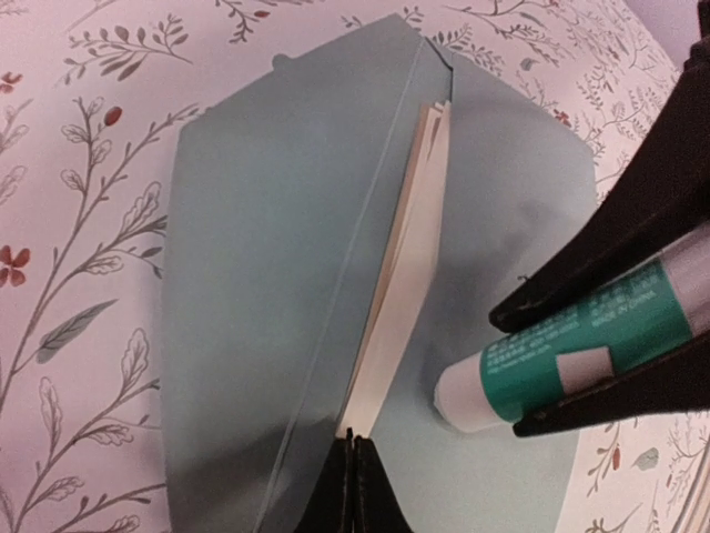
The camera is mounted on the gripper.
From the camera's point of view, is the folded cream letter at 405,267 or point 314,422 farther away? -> folded cream letter at 405,267
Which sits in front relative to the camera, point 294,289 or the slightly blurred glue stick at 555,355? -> slightly blurred glue stick at 555,355
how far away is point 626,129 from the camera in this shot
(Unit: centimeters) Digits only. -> 20.6
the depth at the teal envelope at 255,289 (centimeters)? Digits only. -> 9.8
